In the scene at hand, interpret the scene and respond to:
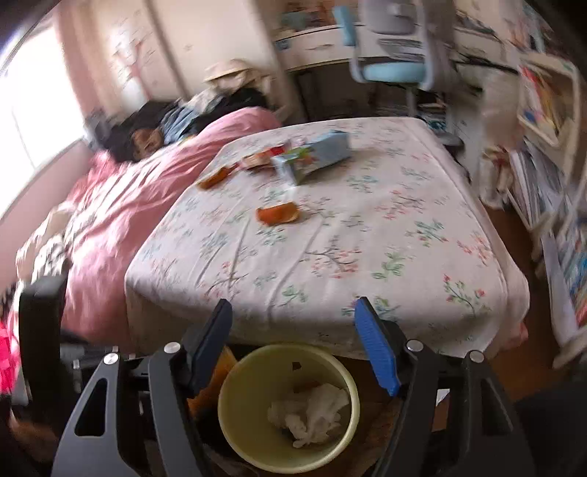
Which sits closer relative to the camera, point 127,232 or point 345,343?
point 345,343

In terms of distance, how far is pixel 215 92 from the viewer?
2.703ft

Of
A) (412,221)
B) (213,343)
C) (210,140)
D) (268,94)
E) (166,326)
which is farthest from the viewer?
(268,94)

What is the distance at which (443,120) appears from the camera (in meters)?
0.939

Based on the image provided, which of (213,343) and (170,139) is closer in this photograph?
(213,343)

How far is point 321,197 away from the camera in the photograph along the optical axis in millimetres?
282

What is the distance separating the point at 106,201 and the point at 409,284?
33.84 inches

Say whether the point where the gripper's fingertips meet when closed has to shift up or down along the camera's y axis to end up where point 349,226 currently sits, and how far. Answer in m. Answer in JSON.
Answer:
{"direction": "up", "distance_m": 0.058}

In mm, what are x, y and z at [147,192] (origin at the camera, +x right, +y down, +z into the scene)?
(-326, -120, 420)

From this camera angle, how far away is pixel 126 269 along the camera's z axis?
0.320 m

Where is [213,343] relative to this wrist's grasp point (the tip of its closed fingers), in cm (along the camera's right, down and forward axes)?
(-3.5, 0.5, -4.4)

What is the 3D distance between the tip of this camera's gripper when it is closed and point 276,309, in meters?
0.060

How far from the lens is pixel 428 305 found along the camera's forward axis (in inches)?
5.63

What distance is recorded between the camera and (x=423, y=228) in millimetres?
196

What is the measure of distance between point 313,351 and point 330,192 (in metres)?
0.224

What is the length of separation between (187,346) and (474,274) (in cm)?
20.1

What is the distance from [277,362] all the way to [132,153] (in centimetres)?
131.2

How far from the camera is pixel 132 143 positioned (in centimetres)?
96.6

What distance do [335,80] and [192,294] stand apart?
5.387ft

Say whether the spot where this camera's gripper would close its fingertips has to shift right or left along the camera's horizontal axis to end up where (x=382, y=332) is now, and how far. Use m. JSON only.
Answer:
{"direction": "right", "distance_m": 0.035}

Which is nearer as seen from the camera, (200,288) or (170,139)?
(200,288)

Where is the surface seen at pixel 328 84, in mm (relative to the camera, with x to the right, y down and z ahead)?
(247, -1151, 1287)

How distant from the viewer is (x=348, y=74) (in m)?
1.186

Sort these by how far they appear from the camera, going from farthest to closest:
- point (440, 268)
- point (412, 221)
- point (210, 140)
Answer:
1. point (210, 140)
2. point (412, 221)
3. point (440, 268)

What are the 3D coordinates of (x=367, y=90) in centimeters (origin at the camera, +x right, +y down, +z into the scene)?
(51.2, -107.4, 122.1)

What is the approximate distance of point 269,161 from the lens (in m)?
0.361

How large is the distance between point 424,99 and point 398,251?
1.556m
